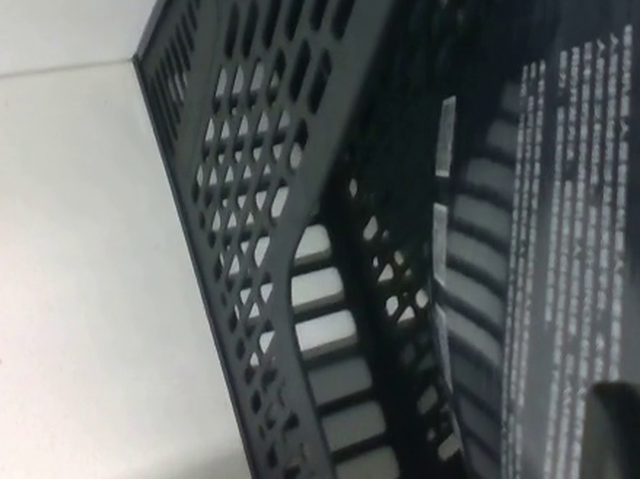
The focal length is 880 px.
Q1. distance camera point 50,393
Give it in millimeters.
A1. About 432 mm.

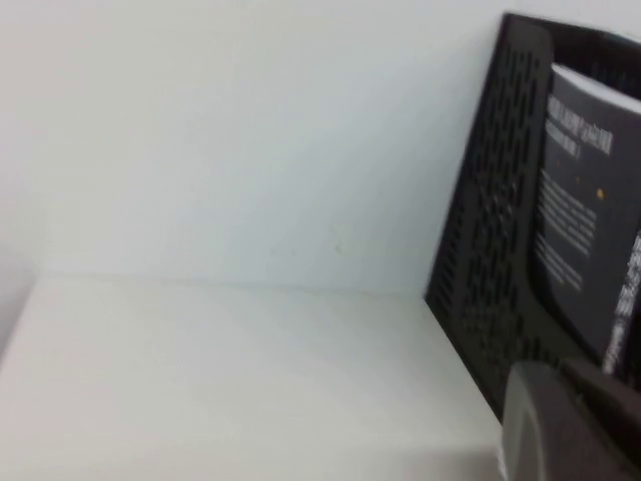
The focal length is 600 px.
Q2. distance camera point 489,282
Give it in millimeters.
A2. About 517 mm.

